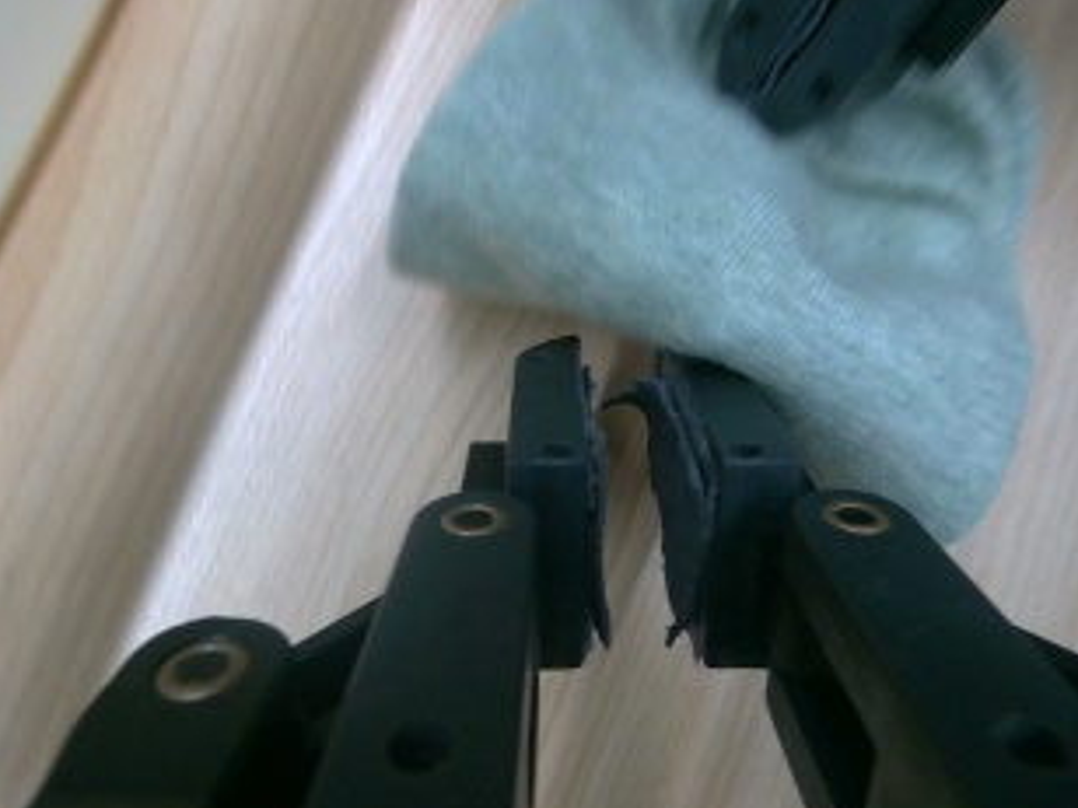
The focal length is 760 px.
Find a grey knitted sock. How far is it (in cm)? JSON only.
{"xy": [799, 257], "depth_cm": 7.8}
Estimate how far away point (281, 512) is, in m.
0.113
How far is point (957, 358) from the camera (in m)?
0.081
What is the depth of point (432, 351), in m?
0.117
